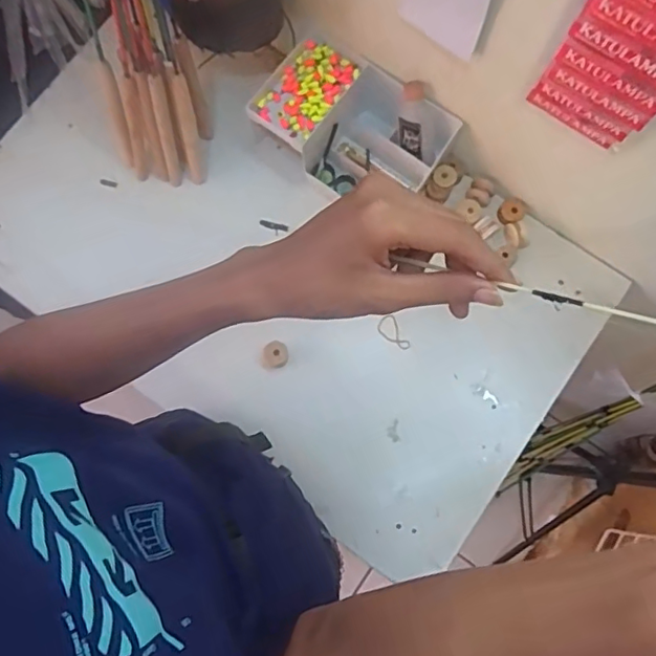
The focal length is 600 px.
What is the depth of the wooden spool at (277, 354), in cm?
77.6
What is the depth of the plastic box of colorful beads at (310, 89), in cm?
75.9
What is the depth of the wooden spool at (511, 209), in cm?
80.2
